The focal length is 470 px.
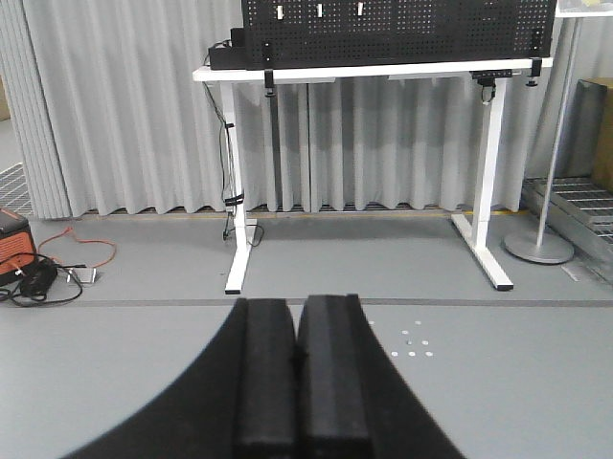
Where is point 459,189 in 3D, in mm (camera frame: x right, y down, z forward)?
(843, -106, 2460)

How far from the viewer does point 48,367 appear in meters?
1.476

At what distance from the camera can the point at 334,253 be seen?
2.107 metres

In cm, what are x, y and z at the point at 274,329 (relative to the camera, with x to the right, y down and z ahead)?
(-0.5, 2.6, 10.3)

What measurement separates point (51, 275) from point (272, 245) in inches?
36.85

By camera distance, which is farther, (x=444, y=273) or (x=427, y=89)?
(x=427, y=89)

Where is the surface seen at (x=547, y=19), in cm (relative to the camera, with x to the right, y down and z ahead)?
(78.8, -60.2, 149.6)

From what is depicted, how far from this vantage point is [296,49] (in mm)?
1539

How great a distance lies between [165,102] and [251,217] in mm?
723

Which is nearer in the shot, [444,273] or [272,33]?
[272,33]

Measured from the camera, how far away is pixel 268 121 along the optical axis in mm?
2317

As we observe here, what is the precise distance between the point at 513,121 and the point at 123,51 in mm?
1918

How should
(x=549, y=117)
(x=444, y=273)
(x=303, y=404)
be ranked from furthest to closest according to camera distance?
(x=549, y=117), (x=444, y=273), (x=303, y=404)

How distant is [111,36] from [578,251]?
231.2cm

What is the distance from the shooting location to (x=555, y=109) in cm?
239.5

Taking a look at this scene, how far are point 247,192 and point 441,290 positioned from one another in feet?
3.728

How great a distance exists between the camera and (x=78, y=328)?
166.0 centimetres

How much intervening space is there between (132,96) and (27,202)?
3.059ft

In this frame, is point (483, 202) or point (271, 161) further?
point (271, 161)

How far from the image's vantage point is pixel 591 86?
2.298 m

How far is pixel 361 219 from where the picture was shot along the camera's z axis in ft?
8.020

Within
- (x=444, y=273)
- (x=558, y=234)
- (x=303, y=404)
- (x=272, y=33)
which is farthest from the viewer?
(x=558, y=234)

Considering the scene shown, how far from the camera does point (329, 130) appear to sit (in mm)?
2338
